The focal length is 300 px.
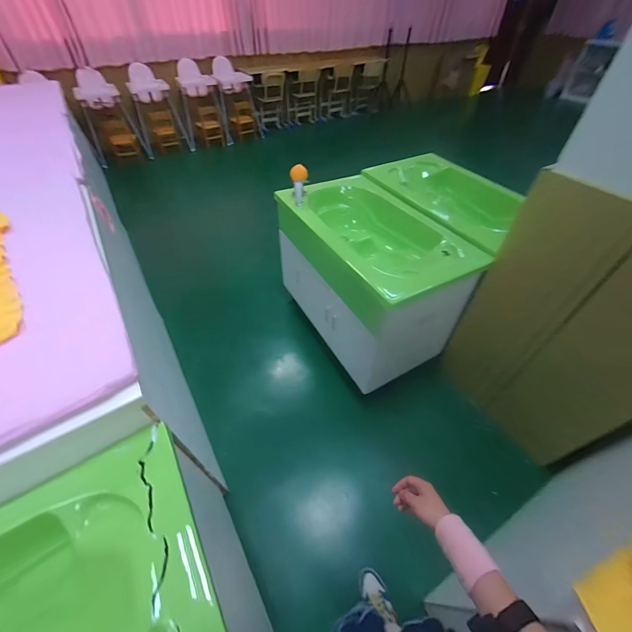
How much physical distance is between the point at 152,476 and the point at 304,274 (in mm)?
1208

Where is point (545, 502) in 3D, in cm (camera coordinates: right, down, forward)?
(117.2, 94.5, 152.0)

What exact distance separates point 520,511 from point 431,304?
1220 millimetres

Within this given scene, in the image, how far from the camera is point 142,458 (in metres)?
0.708

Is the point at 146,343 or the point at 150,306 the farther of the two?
the point at 150,306

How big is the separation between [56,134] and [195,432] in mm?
2047

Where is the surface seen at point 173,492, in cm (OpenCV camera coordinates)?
(-30.3, 37.6, 66.0)

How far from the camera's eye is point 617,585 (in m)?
0.404

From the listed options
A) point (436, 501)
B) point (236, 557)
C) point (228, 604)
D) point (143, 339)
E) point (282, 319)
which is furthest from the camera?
point (282, 319)

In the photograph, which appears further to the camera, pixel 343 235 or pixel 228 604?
pixel 343 235

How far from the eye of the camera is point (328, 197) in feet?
5.266

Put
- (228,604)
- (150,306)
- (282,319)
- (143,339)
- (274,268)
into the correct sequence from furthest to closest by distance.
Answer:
1. (274,268)
2. (282,319)
3. (150,306)
4. (143,339)
5. (228,604)

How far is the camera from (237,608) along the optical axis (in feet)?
2.888

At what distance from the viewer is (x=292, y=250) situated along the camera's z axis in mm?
1714

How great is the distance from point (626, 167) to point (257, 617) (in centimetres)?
151.4

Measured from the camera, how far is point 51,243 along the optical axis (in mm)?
1901

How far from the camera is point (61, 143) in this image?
1.872 m

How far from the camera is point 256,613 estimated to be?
3.051 ft

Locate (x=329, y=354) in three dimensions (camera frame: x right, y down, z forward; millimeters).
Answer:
(90, 230, 1849)

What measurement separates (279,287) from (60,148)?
1.616 m

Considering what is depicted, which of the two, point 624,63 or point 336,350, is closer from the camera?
point 624,63

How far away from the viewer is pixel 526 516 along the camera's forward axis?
159.3cm

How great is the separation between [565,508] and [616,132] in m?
1.680
